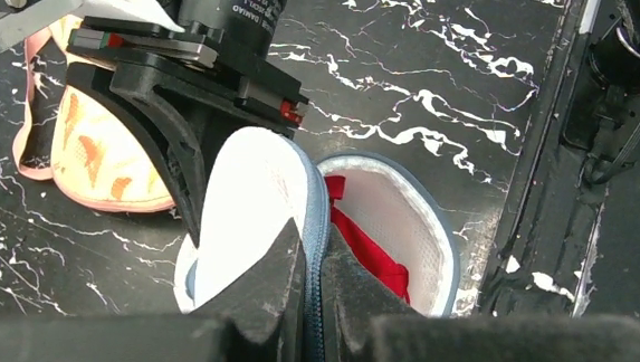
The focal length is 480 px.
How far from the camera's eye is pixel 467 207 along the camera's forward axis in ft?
1.437

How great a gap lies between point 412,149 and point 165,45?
12.19 inches

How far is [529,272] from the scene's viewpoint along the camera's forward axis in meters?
0.419

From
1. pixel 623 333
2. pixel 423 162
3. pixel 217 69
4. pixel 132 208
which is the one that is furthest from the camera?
pixel 423 162

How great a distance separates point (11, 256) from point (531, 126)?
1.655 ft

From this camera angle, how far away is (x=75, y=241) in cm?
45.0

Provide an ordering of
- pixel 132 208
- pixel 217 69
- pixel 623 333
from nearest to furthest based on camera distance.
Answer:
1. pixel 623 333
2. pixel 217 69
3. pixel 132 208

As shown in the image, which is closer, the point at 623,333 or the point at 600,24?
the point at 623,333

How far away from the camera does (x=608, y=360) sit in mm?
32

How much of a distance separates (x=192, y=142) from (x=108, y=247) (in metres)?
0.286

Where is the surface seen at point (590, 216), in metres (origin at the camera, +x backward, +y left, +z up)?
(-0.429, -0.242, -0.031)

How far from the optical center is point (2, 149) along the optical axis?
483 mm

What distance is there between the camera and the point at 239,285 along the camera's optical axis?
0.094m

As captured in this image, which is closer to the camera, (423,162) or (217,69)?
(217,69)

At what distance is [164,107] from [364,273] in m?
0.122

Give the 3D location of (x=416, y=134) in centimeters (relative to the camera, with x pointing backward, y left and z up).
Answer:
(-46.1, -9.2, 4.4)

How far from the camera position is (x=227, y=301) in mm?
86

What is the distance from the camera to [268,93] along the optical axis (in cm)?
23.0

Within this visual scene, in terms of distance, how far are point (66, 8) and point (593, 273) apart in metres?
0.430

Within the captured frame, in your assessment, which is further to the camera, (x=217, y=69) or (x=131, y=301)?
(x=131, y=301)

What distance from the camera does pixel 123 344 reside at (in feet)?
0.108

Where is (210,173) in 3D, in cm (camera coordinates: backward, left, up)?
(-22.7, 5.1, 0.3)

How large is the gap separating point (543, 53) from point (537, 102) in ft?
0.183
